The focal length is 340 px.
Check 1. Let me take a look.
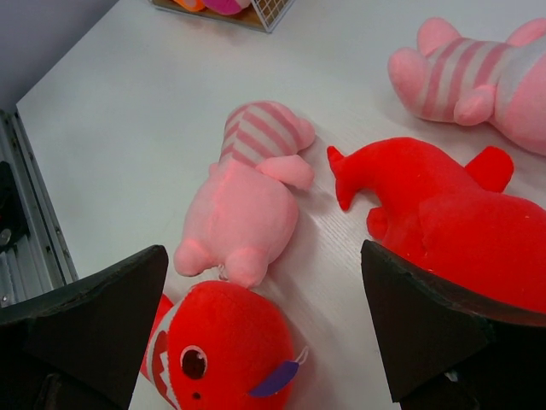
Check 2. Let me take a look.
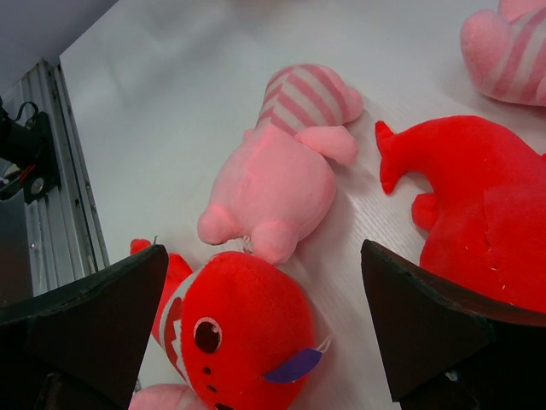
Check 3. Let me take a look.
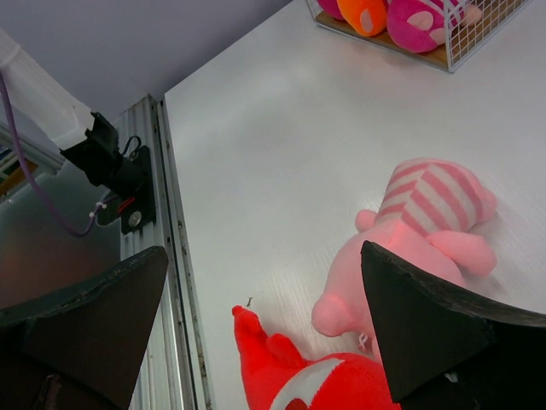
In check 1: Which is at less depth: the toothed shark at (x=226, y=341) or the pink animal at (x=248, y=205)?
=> It looks like the toothed shark is nearer.
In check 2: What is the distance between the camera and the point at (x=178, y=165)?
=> Around 17.0 in.
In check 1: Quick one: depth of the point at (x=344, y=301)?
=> 12.0 in.
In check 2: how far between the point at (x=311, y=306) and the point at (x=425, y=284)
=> Just about 8.4 in.
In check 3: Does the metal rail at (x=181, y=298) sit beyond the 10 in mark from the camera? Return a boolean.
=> True
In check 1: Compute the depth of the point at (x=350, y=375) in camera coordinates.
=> I'd estimate 11.1 in.
